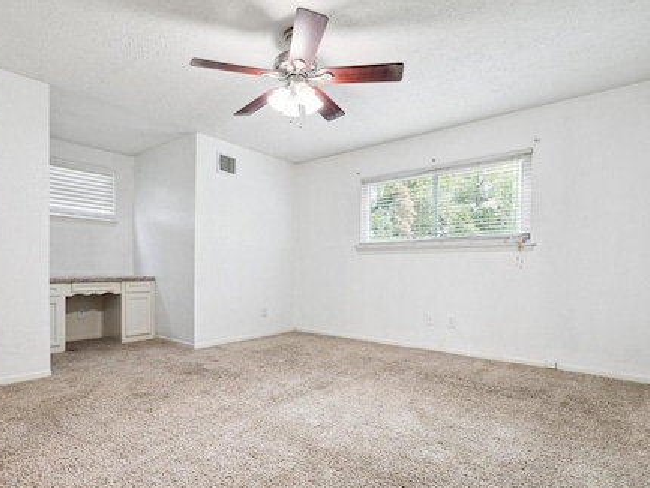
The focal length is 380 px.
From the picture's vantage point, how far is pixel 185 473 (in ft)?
5.05

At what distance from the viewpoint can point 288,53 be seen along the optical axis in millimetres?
2424

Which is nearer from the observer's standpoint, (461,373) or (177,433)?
(177,433)

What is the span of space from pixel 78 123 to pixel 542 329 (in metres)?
5.14

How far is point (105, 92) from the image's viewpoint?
3.26 metres

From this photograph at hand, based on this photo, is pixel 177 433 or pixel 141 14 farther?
pixel 141 14

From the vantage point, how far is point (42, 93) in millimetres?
3026

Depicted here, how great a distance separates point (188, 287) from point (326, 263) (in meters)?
1.90

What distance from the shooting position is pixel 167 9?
2261 millimetres

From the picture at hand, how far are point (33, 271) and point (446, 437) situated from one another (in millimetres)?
3250

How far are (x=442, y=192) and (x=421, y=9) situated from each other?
228 centimetres

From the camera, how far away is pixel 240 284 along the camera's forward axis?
4.77 m

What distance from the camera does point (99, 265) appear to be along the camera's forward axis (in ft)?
15.6

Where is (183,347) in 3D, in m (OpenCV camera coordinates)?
(-1.65, 1.20, 4.14)

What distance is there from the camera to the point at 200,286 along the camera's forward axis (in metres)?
4.27

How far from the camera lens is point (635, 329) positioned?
3318 millimetres

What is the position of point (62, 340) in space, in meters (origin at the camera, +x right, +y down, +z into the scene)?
(-2.88, 1.05, 3.79)

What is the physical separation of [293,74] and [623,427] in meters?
2.93

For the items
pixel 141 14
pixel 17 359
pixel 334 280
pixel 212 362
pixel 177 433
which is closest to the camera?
pixel 177 433

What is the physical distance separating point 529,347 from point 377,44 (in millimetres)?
3011

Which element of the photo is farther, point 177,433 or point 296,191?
point 296,191

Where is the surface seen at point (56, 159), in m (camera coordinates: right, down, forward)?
(-3.28, -1.01, 4.37)

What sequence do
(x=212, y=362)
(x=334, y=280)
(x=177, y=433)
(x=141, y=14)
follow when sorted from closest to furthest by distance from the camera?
(x=177, y=433) → (x=141, y=14) → (x=212, y=362) → (x=334, y=280)
